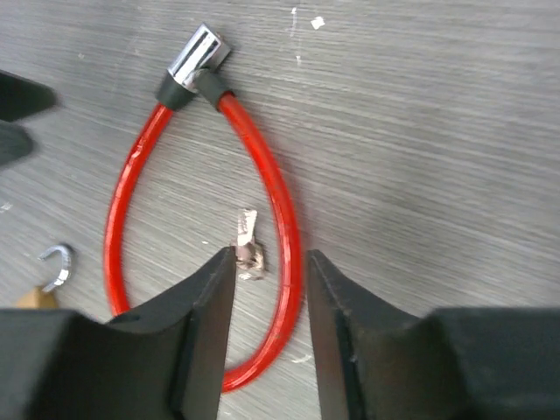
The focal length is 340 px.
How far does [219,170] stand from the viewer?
240 millimetres

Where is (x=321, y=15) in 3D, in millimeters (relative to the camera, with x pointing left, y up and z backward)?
(-28, 122, -209)

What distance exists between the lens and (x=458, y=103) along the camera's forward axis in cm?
17.7

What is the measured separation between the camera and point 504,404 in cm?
2.9

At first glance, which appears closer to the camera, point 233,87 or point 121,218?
point 233,87

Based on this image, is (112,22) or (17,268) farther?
(17,268)

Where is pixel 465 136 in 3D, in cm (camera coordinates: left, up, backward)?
(-9.8, 4.0, -17.5)

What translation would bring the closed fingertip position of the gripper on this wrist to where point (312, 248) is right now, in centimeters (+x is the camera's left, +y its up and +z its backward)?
(-2.5, -0.3, -6.1)

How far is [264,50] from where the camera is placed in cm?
22.5

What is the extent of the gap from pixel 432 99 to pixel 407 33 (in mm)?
40

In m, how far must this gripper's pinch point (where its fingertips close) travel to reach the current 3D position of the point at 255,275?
0.081

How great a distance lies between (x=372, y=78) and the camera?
196mm

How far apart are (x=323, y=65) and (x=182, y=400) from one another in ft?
0.644

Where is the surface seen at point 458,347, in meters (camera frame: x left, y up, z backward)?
(-0.017, -0.013, -0.032)

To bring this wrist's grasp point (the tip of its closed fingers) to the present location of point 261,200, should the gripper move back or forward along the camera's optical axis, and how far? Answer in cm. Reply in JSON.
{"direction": "forward", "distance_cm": 7.6}

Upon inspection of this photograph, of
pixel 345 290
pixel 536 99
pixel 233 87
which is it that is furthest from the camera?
pixel 233 87

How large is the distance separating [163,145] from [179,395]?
0.226 meters

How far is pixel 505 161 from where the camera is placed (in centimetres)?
16.8

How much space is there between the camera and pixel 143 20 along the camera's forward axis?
0.272 metres

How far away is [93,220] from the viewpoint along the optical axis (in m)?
0.295

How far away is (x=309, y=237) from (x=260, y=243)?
1.35 inches

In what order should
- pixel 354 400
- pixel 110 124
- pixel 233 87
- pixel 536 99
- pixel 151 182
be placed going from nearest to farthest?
1. pixel 354 400
2. pixel 536 99
3. pixel 233 87
4. pixel 151 182
5. pixel 110 124

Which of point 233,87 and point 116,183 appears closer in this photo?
point 233,87

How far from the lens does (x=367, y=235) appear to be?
196 mm

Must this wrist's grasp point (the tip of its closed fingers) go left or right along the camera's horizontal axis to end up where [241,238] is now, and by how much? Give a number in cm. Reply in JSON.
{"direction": "left", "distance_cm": 2.0}

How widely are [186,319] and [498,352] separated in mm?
59

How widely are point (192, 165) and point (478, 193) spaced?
0.182 metres
